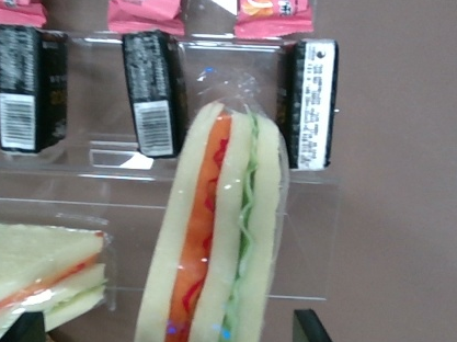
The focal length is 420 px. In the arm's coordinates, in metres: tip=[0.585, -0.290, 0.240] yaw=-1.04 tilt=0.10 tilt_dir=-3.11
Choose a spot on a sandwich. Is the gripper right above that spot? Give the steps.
Sandwich: pixel (210, 268)
Going straight down, the gripper lands at: (180, 278)
Offset right in the picture ≈ 0.014 m
Offset up in the picture ≈ 0.004 m
Picture right, in the arm's axes = (cos(yaw), sin(yaw)) = (cos(-1.04), sin(-1.04)) = (0.506, -0.862)
Picture up, in the arm's axes = (-sin(yaw), cos(yaw)) = (0.862, 0.506)
Move = offset right * picture right + offset up * picture up = 0.014 * (0.506, -0.862) + 0.004 * (0.862, 0.506) = (0.011, -0.010) m
New position = tip + move = (0.585, -0.290) + (0.011, -0.010) = (0.596, -0.300) m
Distance to move = sqrt(0.011^2 + (-0.010)^2) = 0.015 m
Lined up (within 0.02 m)? 0.015 < 0.02, so yes
